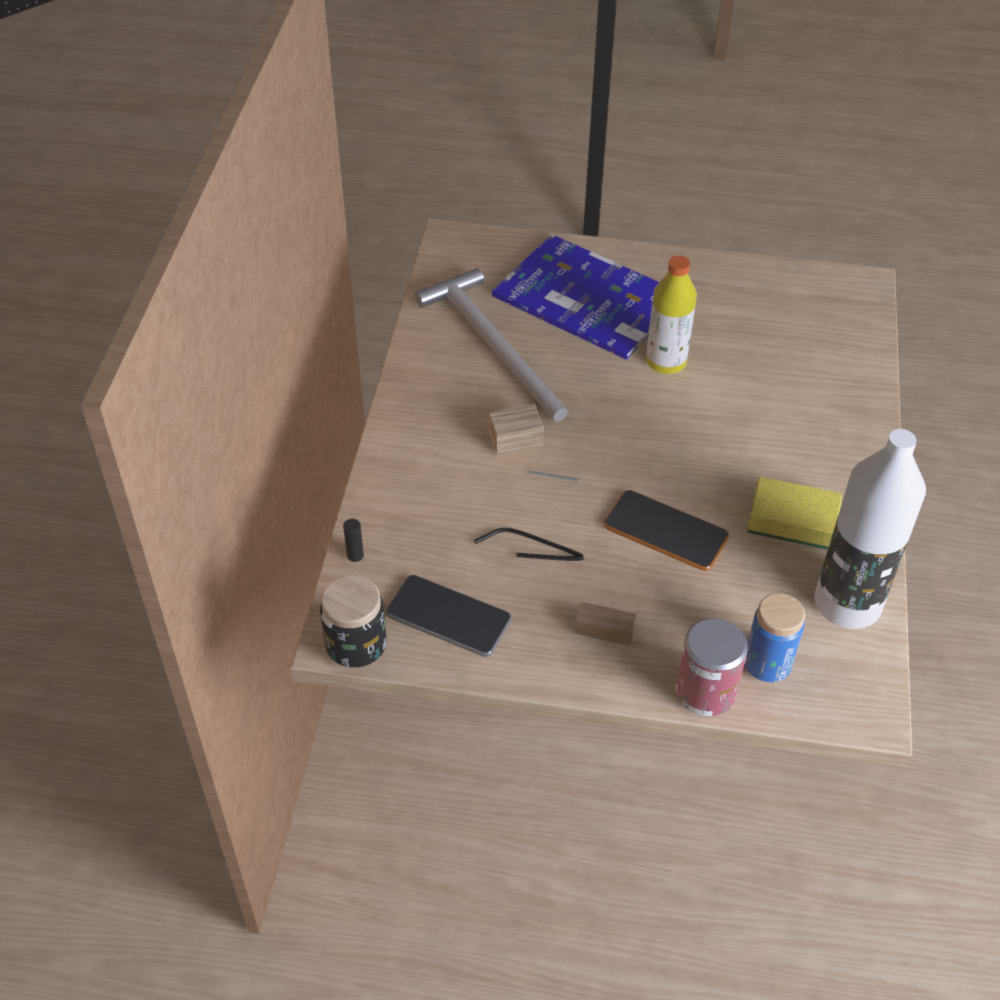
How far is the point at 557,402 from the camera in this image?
6.607 feet

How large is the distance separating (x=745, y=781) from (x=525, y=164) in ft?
6.280

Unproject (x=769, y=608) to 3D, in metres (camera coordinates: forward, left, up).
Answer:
(1.670, -0.322, -0.130)

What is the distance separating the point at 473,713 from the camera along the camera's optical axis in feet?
8.812

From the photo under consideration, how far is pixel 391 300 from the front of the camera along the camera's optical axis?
344.5cm

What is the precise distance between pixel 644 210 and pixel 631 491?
6.283 feet

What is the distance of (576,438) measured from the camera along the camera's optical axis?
6.572 feet

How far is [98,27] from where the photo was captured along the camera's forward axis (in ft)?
13.867

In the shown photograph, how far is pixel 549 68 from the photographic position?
161.53 inches

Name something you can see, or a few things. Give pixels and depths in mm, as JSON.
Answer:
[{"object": "block", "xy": [516, 429], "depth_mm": 1957}, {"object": "book", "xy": [582, 295], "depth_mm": 2183}]

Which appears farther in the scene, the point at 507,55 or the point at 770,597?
the point at 507,55

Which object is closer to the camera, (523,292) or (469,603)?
(469,603)

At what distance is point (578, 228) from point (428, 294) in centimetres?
154.9

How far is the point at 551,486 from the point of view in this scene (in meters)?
1.944

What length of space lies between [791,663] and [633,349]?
0.607m

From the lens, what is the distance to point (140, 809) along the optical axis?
2550mm

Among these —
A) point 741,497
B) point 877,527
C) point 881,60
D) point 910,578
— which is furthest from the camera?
point 881,60

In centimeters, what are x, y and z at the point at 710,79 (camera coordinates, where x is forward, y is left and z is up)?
(407.2, -61.3, 122.4)
